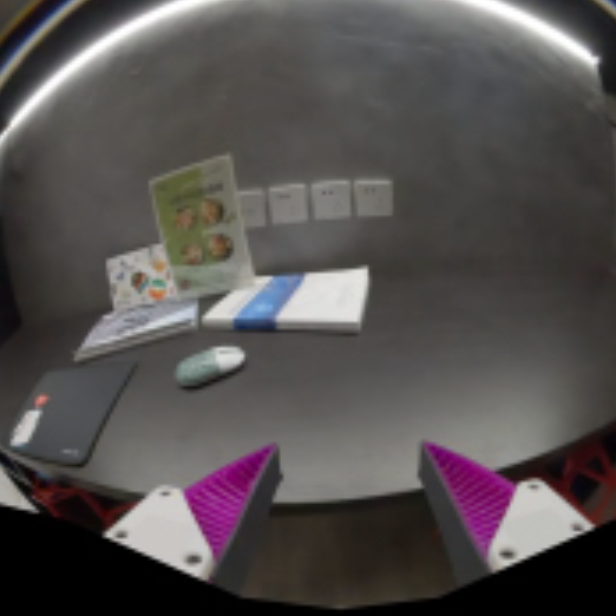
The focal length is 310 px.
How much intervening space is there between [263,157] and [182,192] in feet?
0.68

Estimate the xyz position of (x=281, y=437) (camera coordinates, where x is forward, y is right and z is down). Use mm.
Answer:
(317, -31, 139)

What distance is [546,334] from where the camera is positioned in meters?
0.43

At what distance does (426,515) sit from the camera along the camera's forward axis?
40.82 inches

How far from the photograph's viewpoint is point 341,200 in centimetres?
71.2

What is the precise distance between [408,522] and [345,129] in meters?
1.42

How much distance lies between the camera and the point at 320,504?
0.24 metres

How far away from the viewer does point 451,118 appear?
2.028 ft

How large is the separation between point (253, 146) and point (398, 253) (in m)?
0.45

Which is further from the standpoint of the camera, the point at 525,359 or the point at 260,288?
the point at 260,288

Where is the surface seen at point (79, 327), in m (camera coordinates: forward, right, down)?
(0.704, -0.665, 0.041)

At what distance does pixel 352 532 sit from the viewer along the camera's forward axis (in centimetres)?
102.5

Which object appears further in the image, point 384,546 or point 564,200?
point 384,546

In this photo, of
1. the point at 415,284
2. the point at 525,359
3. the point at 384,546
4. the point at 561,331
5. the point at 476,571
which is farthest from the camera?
the point at 384,546

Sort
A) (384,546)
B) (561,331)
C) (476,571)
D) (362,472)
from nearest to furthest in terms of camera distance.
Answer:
(476,571)
(362,472)
(561,331)
(384,546)

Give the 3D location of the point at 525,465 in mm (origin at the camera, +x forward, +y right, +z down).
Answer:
(229, 222, 161)

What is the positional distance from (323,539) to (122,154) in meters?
1.53

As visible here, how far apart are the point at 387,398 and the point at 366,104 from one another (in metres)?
0.66

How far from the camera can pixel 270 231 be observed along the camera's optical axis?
0.75 m

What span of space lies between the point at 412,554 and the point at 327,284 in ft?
3.60

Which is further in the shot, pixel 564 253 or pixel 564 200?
pixel 564 253

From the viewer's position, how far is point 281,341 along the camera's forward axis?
512mm

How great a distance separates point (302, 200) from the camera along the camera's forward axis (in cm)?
71.4
